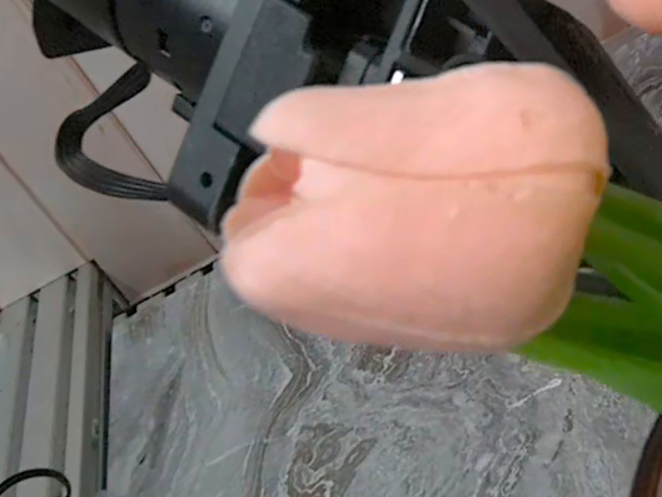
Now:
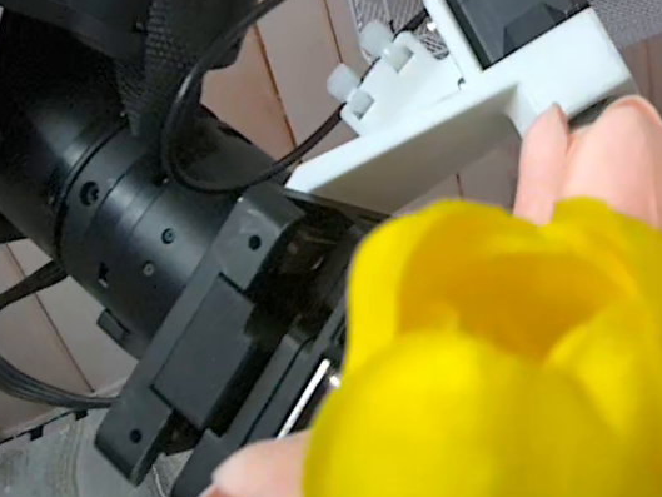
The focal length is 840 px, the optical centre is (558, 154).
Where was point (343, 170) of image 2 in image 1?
out of view
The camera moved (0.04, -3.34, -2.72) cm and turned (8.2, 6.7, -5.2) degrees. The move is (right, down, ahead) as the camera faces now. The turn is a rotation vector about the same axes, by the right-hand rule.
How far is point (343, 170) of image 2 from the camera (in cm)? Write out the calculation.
In image 1: out of view, so can't triangulate
Depth ~ 20.5 cm
